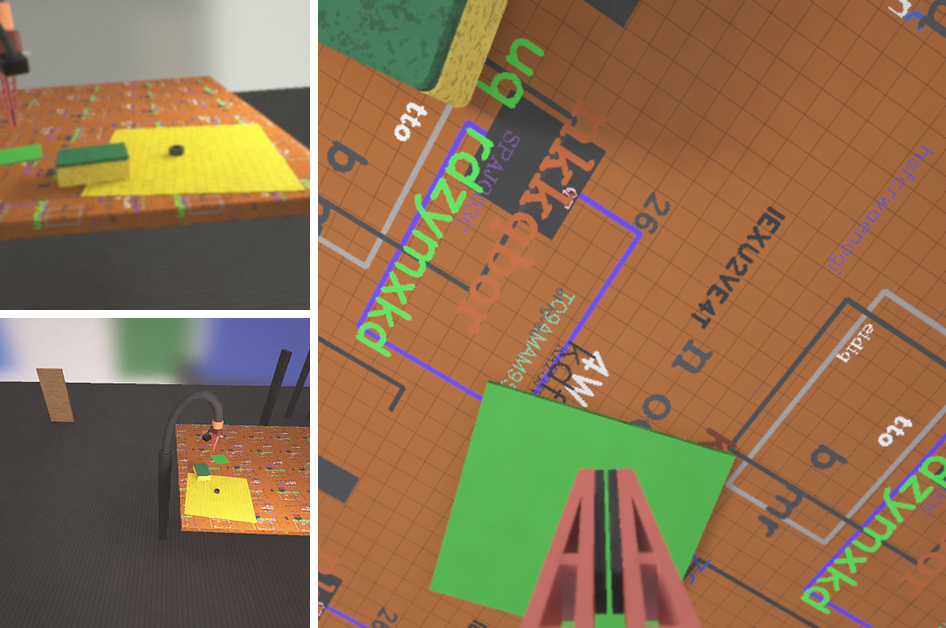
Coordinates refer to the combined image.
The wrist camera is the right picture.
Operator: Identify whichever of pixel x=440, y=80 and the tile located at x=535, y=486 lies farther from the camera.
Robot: The tile located at x=535, y=486 lies farther out.
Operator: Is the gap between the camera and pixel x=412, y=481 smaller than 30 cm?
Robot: Yes.
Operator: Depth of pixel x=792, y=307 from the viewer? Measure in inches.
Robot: 7.0 in.
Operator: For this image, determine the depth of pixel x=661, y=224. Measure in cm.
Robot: That's 17.0 cm.
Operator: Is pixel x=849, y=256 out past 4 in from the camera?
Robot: Yes.
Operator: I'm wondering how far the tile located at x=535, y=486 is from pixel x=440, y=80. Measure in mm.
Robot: I'd say 136 mm.
